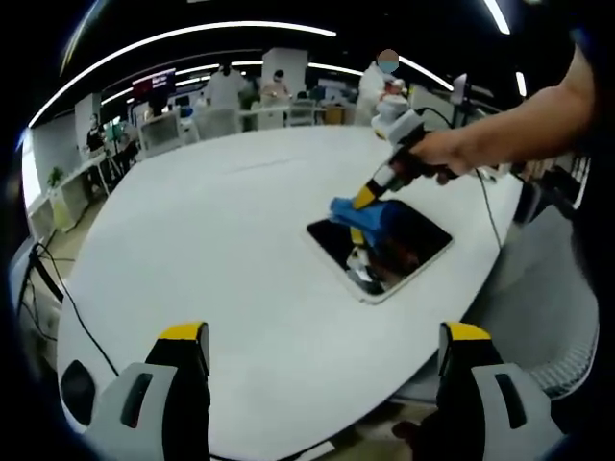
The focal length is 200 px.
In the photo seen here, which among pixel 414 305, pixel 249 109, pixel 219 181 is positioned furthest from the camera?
pixel 249 109

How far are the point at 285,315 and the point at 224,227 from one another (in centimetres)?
19.7

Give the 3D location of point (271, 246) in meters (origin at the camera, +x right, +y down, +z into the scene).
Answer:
(-0.069, 0.017, 0.292)

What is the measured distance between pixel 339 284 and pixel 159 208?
16.78 inches

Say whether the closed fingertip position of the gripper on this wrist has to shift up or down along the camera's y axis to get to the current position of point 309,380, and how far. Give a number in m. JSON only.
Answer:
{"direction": "down", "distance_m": 0.083}

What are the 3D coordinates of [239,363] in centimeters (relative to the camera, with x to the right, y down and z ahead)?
(-7.7, 12.4, 15.7)

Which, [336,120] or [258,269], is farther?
[336,120]

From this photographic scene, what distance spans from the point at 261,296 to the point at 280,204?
208mm

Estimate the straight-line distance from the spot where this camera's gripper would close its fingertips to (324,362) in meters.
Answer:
0.084

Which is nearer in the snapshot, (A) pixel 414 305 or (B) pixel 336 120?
(A) pixel 414 305

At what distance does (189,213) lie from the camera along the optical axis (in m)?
0.350

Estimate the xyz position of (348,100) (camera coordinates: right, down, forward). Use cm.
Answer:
(86.4, -396.1, 503.7)

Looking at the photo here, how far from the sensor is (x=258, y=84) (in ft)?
14.596

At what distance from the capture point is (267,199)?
1.304 ft

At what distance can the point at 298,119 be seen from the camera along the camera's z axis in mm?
2911

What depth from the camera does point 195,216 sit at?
0.341m

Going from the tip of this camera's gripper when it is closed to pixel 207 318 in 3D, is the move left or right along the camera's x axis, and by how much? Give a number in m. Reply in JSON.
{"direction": "left", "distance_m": 0.123}

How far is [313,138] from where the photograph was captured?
872 millimetres

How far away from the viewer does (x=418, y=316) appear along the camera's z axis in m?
0.208

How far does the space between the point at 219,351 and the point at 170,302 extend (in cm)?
9.8

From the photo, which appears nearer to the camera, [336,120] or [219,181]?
[219,181]

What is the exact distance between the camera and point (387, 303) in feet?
0.735

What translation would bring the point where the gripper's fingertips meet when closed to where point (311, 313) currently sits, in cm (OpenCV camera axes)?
(-0.5, 3.6, 8.7)

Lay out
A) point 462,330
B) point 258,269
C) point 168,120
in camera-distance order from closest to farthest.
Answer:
point 462,330 → point 258,269 → point 168,120

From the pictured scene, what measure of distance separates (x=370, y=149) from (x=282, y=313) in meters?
0.776

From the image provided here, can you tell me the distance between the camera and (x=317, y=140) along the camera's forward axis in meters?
0.839

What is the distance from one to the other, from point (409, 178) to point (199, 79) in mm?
6253
